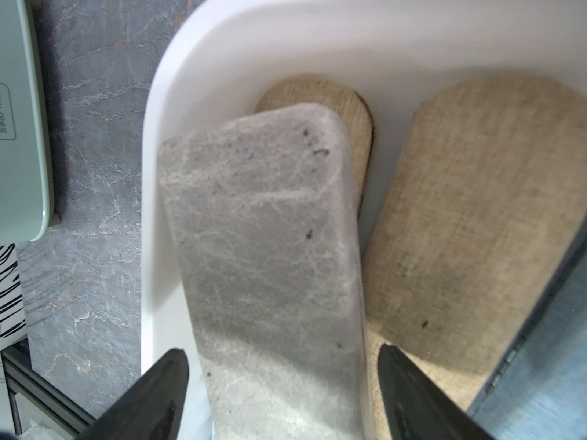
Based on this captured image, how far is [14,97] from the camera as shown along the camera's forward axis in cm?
19.6

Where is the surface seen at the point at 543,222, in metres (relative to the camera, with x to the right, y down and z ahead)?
(0.083, 0.001, 0.085)

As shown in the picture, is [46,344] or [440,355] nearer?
[440,355]

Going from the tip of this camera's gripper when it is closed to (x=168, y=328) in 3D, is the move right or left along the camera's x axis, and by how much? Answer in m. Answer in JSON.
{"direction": "left", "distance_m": 0.063}

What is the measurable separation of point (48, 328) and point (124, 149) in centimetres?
27.3

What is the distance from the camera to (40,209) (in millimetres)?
224

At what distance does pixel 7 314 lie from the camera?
35.3 centimetres

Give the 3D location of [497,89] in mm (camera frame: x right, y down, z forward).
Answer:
(66, -39, 82)

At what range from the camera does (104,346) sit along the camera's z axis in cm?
26.2

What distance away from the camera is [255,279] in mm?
85

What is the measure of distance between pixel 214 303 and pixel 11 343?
51.6cm

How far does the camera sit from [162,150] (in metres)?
0.086

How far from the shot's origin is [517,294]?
0.090 m

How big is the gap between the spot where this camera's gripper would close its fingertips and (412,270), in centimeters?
5.9

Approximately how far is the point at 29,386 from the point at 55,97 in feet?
1.322

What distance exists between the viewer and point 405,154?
0.313ft

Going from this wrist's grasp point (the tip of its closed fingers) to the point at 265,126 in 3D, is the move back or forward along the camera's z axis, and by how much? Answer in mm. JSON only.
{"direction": "back", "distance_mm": 21}

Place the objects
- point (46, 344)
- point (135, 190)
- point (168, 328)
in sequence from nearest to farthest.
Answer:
point (168, 328) < point (135, 190) < point (46, 344)

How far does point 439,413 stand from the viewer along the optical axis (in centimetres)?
6.5

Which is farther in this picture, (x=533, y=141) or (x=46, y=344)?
(x=46, y=344)

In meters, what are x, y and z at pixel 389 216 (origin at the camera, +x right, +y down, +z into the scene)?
(0.037, -0.001, 0.097)

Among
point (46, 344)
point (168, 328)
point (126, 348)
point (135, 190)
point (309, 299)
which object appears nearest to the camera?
point (309, 299)

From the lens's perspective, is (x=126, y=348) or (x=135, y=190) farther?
(x=126, y=348)

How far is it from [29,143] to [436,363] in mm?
336

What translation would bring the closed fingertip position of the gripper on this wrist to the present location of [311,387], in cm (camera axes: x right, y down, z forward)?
(1.0, 0.5, -0.8)

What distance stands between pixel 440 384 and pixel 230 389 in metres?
0.085

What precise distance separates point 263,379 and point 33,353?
446mm
